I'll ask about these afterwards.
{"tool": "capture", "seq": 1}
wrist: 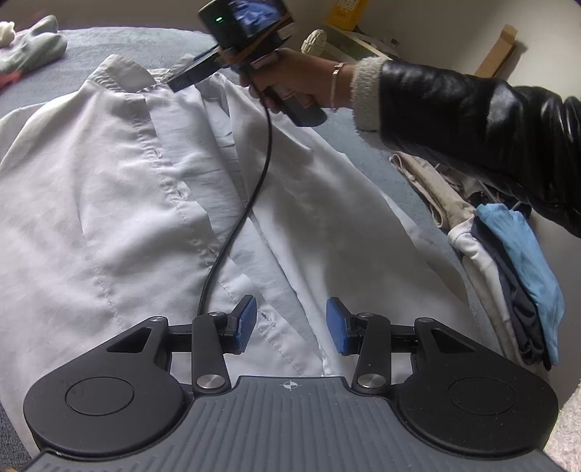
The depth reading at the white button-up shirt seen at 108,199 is 19 cm.
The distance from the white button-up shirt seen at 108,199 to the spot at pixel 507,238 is 51 cm.
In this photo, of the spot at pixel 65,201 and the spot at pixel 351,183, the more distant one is the spot at pixel 351,183.
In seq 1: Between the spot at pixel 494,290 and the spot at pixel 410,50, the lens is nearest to the spot at pixel 494,290.
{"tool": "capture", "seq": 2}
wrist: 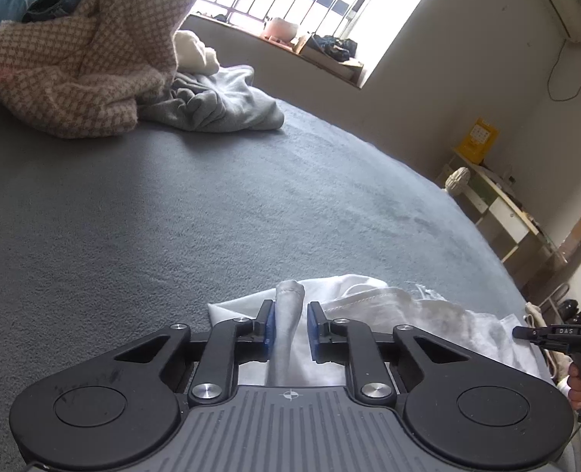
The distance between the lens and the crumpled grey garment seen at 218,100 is 35 cm.
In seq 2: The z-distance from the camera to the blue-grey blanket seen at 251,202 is 29 cm.
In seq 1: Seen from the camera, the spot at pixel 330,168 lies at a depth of 32 cm.
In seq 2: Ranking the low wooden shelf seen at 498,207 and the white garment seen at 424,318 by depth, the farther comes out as the low wooden shelf.
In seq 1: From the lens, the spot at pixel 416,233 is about 32 cm away.
